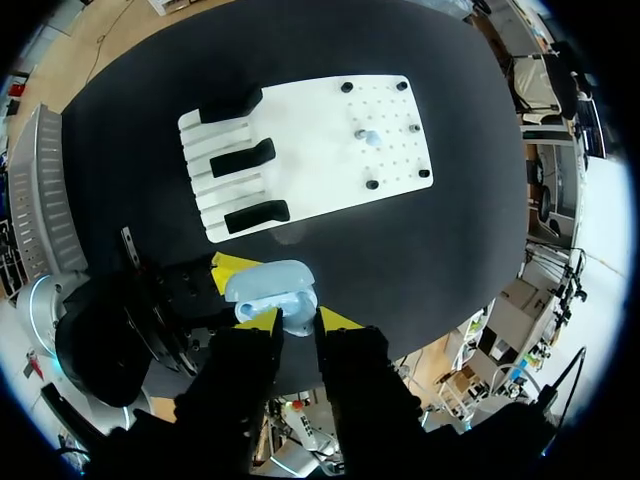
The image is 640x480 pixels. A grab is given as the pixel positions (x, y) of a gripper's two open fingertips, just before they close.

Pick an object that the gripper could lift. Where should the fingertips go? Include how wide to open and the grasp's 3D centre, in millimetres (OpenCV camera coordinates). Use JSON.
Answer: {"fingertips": [[252, 194], [263, 232]], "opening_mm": 42, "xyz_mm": [-52, -21, 220]}

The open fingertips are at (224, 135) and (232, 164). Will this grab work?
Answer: No

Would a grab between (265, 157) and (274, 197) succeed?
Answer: No

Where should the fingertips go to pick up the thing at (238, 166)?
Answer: [[239, 140], [249, 179]]

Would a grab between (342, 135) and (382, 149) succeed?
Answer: Yes

